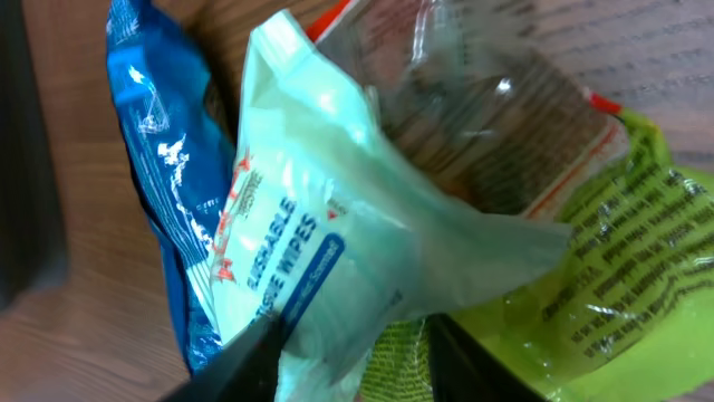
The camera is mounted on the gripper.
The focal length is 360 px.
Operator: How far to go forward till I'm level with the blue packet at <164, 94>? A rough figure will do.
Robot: Approx. 76 millimeters
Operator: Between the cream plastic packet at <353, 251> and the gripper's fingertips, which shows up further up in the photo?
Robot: The cream plastic packet at <353, 251>
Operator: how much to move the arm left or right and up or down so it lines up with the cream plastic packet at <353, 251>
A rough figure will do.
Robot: Right 0 millimeters, up 29 millimeters
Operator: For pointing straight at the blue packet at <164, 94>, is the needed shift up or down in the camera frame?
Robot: Up
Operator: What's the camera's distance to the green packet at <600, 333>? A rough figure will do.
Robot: Approx. 94 millimeters
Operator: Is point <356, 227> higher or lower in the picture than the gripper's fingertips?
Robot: Higher
